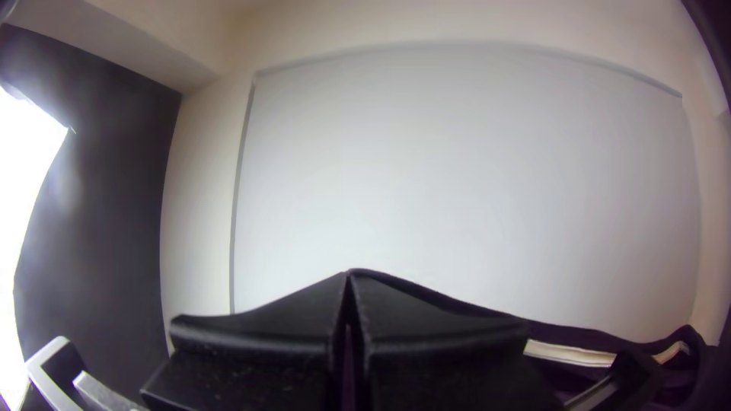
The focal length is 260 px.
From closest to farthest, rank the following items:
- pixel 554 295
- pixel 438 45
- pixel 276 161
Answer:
pixel 554 295
pixel 438 45
pixel 276 161

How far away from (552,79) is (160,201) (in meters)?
1.628

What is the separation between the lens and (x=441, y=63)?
648 millimetres

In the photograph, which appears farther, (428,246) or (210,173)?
(210,173)

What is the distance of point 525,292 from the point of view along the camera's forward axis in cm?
52.2

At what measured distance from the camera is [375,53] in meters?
0.730

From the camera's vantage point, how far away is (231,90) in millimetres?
948

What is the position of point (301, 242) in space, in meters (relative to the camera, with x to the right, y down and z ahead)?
(-0.137, 0.095, 0.775)

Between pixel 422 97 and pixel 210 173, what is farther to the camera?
pixel 210 173

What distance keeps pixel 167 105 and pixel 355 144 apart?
1025 mm

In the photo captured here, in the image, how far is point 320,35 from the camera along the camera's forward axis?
2.655ft

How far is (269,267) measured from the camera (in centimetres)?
81.3

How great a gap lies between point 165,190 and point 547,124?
1533mm

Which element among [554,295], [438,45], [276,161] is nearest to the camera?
[554,295]

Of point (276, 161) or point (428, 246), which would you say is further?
point (276, 161)

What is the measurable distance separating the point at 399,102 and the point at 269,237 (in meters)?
0.573

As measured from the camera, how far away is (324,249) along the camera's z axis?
2.443 feet

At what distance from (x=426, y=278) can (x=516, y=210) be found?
0.290 m

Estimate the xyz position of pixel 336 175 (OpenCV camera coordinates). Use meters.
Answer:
(-0.029, -0.101, 0.749)

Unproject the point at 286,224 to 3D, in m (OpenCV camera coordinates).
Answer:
(-0.187, 0.044, 0.799)

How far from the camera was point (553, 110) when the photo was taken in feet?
1.719

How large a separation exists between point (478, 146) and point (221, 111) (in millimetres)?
962

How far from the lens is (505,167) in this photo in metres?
0.573
